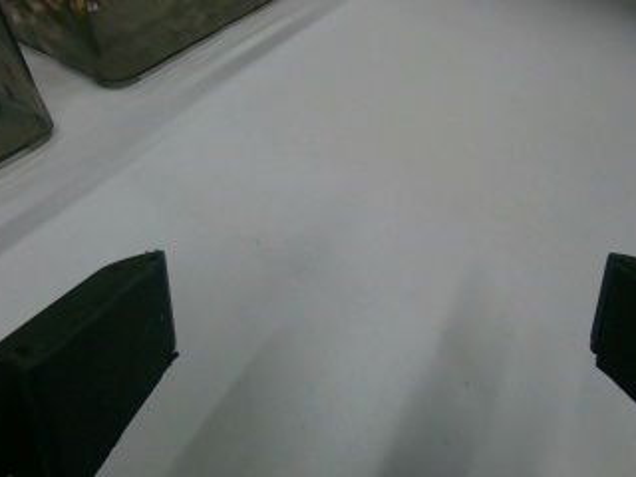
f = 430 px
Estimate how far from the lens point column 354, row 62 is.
23.1 cm from the camera.

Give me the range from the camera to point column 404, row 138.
The depth is 19.6 cm.

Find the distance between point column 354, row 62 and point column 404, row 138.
6.3 cm

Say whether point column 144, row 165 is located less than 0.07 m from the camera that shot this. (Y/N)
N

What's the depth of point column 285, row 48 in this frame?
It's 23.2 cm away.

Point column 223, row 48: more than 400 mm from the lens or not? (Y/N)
N

